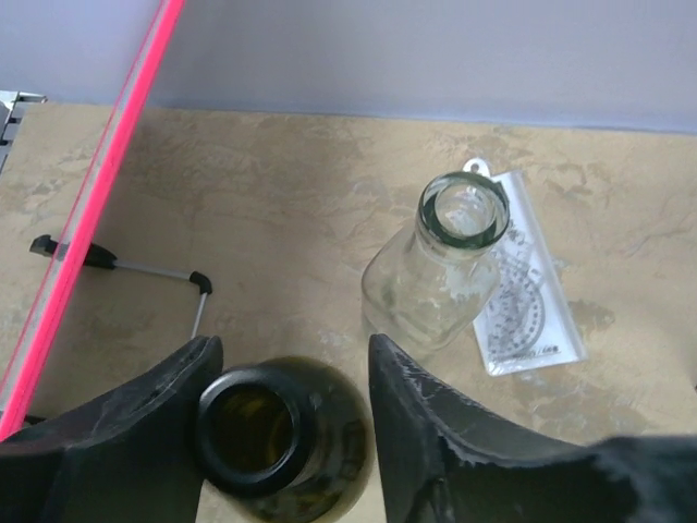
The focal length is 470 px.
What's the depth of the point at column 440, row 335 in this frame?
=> about 22.0 cm
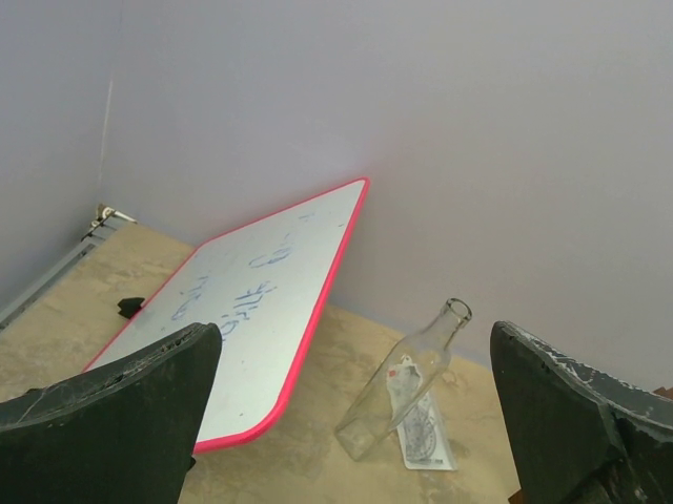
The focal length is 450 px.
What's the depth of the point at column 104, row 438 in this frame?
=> about 9.1 cm
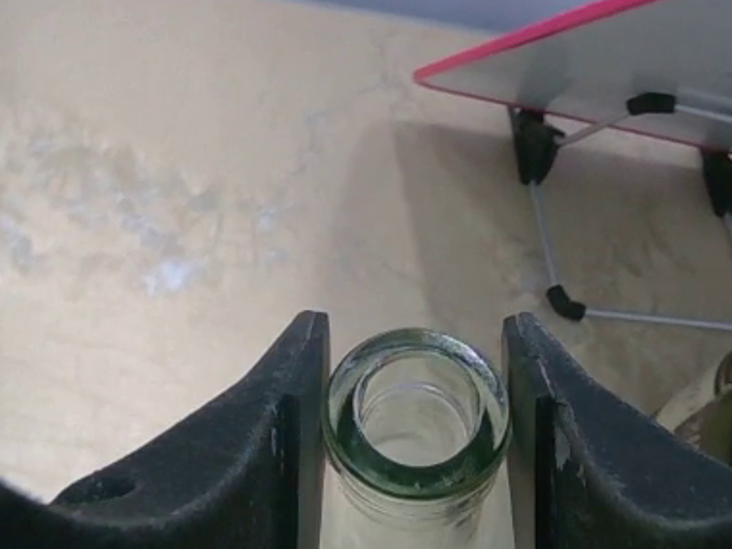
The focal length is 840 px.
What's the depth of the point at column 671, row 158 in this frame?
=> about 59.3 cm
